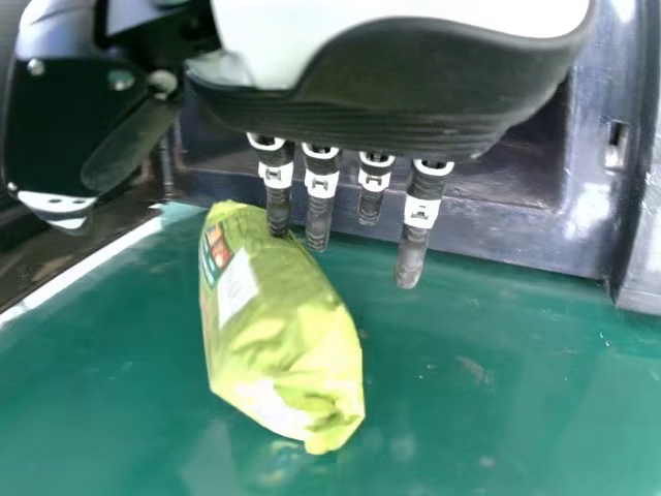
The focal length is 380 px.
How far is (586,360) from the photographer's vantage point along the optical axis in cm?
14.8

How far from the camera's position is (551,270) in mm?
205

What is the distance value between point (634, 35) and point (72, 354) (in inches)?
12.64

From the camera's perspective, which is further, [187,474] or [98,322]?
[98,322]

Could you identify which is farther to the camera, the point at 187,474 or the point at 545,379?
the point at 545,379

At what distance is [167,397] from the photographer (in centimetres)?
13.3

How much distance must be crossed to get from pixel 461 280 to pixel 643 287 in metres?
0.10

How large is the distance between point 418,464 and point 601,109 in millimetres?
186

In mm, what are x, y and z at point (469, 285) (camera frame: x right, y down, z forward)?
(72, 36, 210)

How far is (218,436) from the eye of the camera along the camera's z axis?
0.12 metres

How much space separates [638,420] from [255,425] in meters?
0.15

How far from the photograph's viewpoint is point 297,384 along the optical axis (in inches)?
3.99

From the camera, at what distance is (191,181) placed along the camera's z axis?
1.057 feet

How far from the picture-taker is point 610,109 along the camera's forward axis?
0.16m

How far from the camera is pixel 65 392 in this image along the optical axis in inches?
4.94

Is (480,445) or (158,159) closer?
(480,445)

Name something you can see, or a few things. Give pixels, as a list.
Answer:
- packet (280, 331)

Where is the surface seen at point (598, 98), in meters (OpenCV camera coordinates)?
(0.132, -0.065, 0.162)
